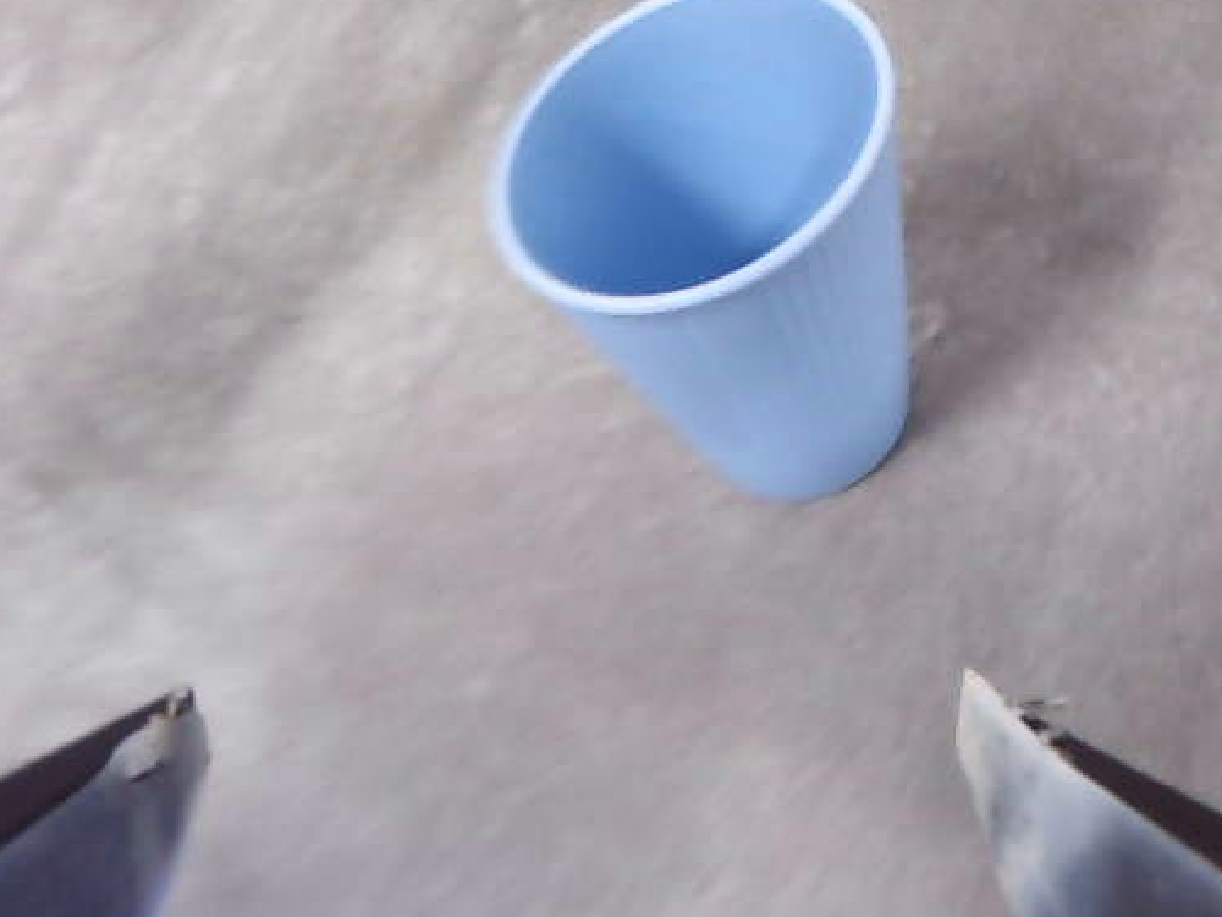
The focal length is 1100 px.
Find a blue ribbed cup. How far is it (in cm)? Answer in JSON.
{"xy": [697, 182], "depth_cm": 27.6}
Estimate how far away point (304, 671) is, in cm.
33.4
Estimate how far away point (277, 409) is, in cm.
39.1
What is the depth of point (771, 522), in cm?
29.5
